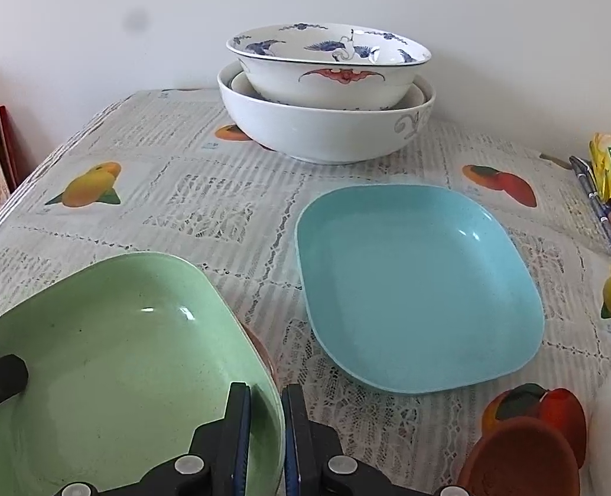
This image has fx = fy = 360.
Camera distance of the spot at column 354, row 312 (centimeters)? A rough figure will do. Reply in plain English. It's 21cm away.
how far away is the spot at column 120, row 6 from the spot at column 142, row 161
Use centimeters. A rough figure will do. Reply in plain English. 28cm or so.
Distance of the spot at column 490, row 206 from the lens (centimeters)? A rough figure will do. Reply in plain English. About 29cm.
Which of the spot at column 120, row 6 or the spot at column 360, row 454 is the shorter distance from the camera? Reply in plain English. The spot at column 360, row 454 is closest.
